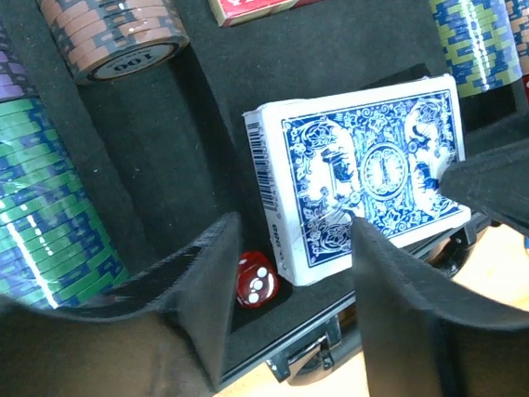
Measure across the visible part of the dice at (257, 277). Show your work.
True size ~ 2.2 cm
Endpoints: (257, 252), (257, 307)
Size in pixels = 307 - 252 = 55 px
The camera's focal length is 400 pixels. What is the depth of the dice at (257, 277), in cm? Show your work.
Depth = focal length * true size / size in pixels = 400 * 2.2 / 55 = 16.0 cm
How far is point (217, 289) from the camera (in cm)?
10.6
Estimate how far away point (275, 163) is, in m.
0.138
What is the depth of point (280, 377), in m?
0.169
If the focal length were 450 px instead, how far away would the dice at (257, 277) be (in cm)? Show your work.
Depth = focal length * true size / size in pixels = 450 * 2.2 / 55 = 18.0 cm
